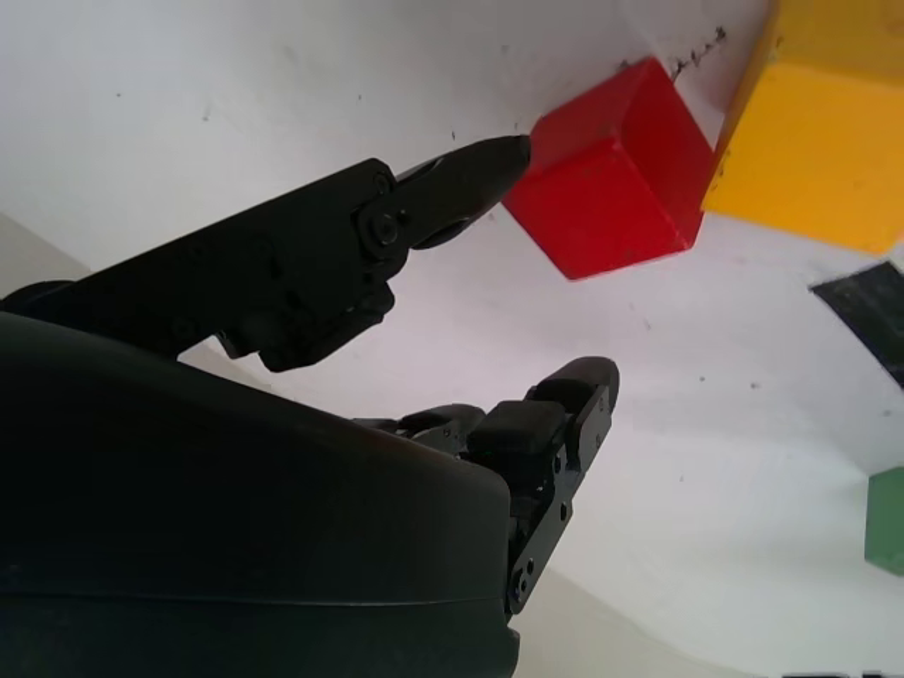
1. Using only one horizontal arrow key, which one, left or right, walks a crosshair from the yellow block located at (811, 147) onto the red block located at (610, 191)?
Left.
2. Would moving the gripper leftward in the image take it from the yellow block located at (811, 147) toward the red block located at (610, 191)?
Yes.
